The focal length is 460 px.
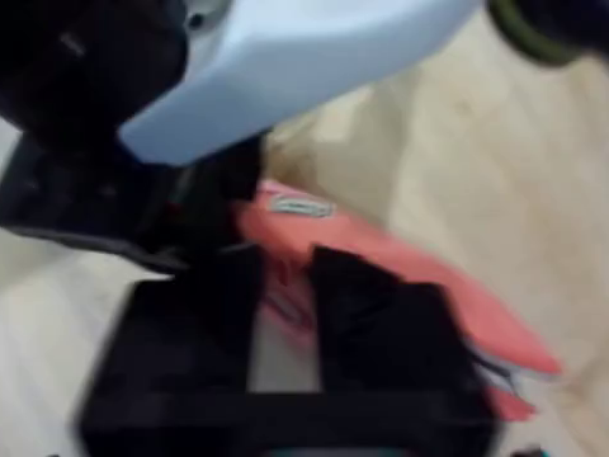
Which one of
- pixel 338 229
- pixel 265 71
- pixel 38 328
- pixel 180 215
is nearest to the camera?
pixel 265 71

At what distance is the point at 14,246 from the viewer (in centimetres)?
30.9

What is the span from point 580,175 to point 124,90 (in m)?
0.328

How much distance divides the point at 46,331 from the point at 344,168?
0.233 m

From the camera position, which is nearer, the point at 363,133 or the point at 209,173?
the point at 209,173

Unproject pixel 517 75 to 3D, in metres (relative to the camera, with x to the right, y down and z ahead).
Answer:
(0.154, -0.112, 0.344)

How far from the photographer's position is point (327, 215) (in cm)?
27.4

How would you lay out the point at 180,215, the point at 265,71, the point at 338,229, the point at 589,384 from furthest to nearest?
the point at 589,384
the point at 338,229
the point at 180,215
the point at 265,71

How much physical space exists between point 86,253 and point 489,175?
0.287m

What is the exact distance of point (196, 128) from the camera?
107 millimetres

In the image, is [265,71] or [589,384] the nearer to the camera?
[265,71]

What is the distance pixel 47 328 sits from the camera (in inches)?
12.06

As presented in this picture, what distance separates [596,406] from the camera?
1.080ft

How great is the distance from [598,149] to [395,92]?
0.499 ft

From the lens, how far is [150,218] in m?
0.128

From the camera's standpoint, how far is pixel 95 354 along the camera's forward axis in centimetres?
30.7

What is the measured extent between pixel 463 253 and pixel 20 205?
276mm

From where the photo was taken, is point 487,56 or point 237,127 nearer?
point 237,127

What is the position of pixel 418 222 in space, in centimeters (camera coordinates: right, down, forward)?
(7.9, -0.4, 33.0)

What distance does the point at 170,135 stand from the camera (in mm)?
113

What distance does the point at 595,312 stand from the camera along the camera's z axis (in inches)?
13.17

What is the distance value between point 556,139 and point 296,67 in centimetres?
32.1

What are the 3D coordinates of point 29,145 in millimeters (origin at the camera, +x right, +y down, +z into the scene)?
(-95, -29, 155)
